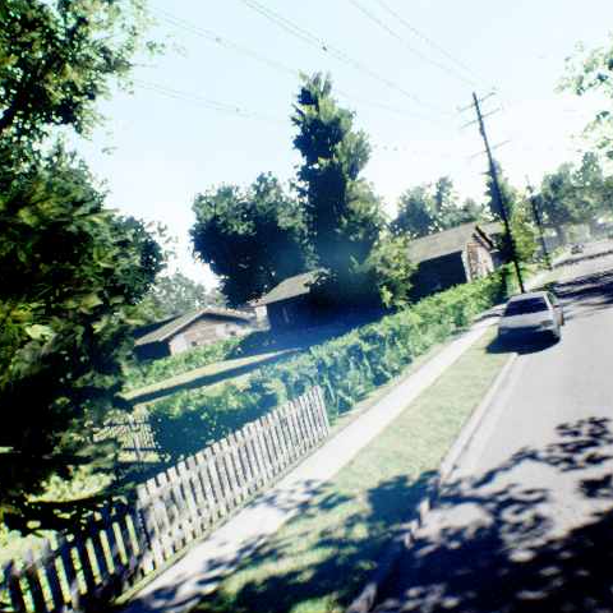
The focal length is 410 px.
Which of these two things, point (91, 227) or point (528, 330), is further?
point (91, 227)

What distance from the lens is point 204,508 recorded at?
7.18 m

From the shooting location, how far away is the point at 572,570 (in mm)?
4233

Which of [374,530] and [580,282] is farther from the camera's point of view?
[580,282]

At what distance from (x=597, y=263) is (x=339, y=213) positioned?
3247 centimetres

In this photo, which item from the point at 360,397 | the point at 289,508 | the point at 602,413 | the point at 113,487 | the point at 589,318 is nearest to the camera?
the point at 289,508

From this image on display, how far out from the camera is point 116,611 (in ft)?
17.9

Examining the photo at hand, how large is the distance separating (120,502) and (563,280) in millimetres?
38942

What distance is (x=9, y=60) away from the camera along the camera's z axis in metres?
5.96

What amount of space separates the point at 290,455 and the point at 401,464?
270 cm

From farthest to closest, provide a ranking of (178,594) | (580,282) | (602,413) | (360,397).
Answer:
(580,282) > (360,397) > (602,413) > (178,594)

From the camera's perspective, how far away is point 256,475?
824cm

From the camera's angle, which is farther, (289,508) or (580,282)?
(580,282)

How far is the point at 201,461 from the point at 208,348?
112 feet

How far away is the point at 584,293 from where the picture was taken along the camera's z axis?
79.4 ft

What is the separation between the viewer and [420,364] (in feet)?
50.9

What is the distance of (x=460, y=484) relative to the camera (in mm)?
6510

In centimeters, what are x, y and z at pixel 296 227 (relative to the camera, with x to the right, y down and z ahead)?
(-124, -1042, 5411)

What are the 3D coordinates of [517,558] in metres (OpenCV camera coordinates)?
(2.41, 2.87, 4.60)

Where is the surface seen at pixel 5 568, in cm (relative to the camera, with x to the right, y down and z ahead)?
(-354, 309, 494)

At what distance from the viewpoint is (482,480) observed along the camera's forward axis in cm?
644

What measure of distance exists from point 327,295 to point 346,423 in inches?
779

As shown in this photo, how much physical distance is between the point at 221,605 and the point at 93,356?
11.1 feet
